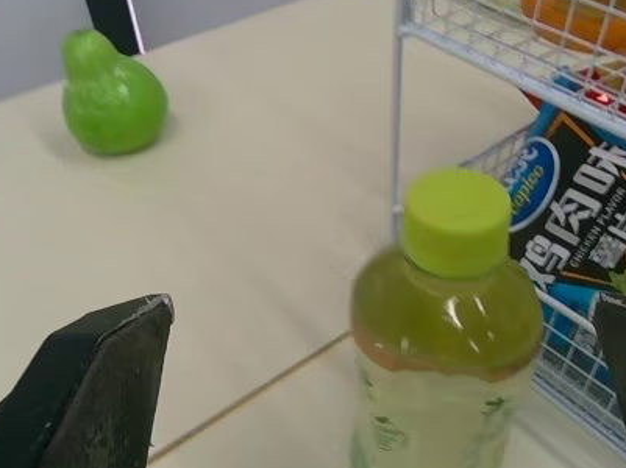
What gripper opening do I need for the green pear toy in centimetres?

7.3 centimetres

